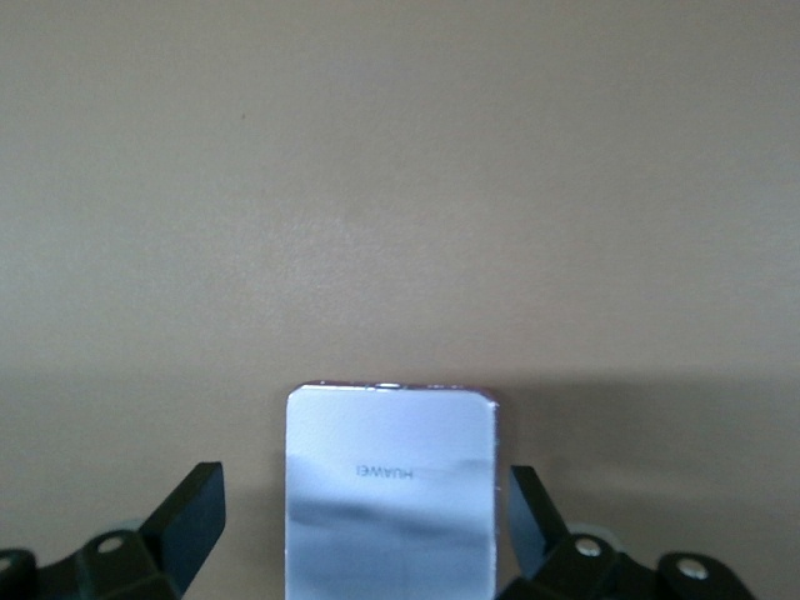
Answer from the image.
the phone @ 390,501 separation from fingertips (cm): 1
